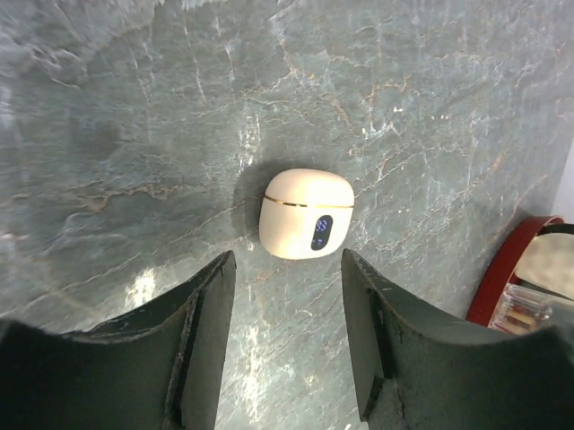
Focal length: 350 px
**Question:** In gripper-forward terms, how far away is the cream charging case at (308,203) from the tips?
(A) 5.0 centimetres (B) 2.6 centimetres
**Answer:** B

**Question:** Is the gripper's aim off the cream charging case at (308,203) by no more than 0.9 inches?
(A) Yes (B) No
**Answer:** A

